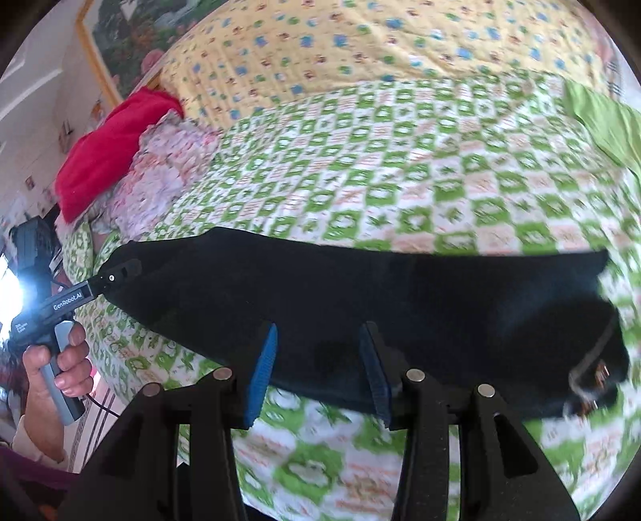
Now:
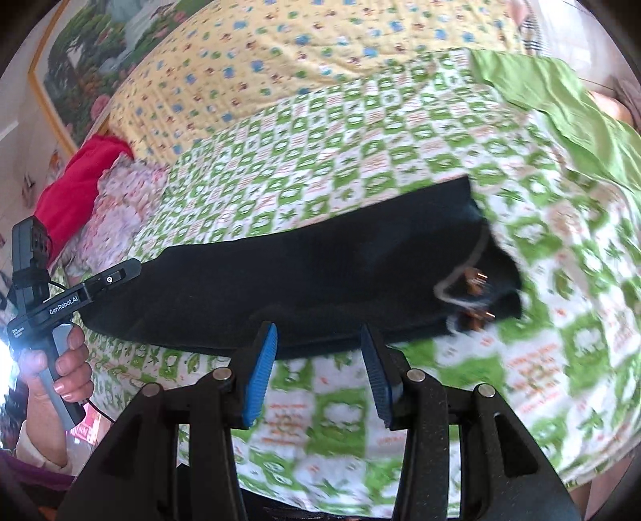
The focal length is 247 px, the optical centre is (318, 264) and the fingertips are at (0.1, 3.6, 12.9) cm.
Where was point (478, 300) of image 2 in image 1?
[593, 392]
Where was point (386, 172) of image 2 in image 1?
[496, 199]
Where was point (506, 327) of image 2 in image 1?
[595, 414]
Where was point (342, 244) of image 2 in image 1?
[470, 293]
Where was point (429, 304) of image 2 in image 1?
[553, 386]
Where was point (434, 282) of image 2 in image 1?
[567, 366]
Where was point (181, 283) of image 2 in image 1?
[232, 279]
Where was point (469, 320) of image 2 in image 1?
[579, 408]
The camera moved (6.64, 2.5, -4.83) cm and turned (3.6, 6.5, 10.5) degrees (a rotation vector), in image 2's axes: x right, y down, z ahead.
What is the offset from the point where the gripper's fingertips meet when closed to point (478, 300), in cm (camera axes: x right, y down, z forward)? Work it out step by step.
Match in image 1: (593, 392)
Lens distortion: too large to triangulate
Depth by eye ≈ 11.5 cm
Right of the camera ≈ 8.8 cm
Down from the camera ≈ 2.0 cm
From the fingertips = (right, down, depth) - fingertips = (8.8, 2.0, 11.5) - (0.1, 3.6, 12.9) = (8.7, -1.6, -1.4) cm
Between the fingers? no
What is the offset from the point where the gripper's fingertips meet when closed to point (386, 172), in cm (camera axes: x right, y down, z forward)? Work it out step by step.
Match in image 1: (496, 199)
Lens distortion: too large to triangulate
Depth by eye ≈ 27.5 cm
Right of the camera ≈ 8.2 cm
Down from the camera ≈ -11.0 cm
From the fingertips = (right, down, depth) - fingertips = (8.2, -11.0, 27.5) - (0.1, 3.6, 12.9) = (8.1, -14.6, 14.6) cm
Between the fingers? no
